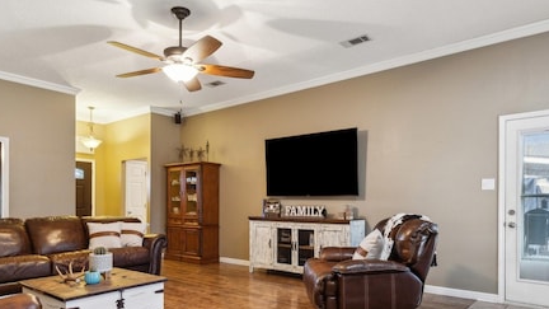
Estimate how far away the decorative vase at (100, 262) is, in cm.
314.8
